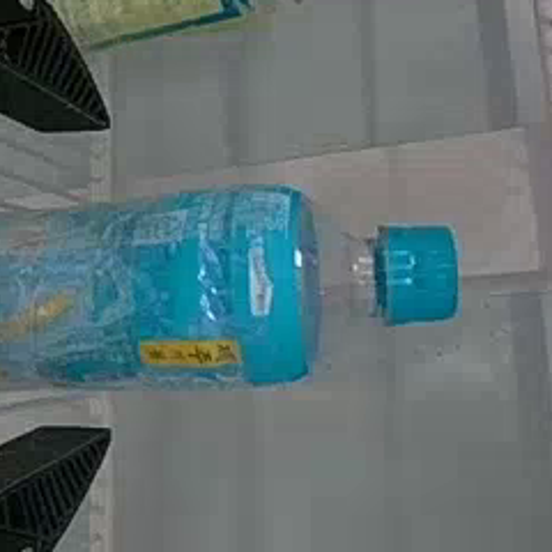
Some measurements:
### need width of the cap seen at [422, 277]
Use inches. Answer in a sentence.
To grasp the cap seen at [422, 277], the gripper must open about 0.9 inches.

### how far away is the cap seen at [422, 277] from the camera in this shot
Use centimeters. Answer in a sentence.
The range from the camera to the cap seen at [422, 277] is 14.1 centimeters.

